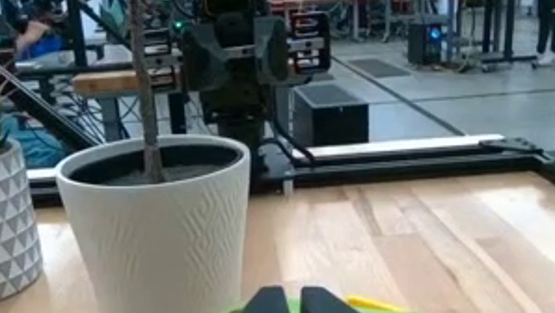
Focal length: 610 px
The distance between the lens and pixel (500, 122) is 4.2 metres.
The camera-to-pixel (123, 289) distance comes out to 0.4 metres.
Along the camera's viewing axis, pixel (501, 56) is 6.1 metres out.
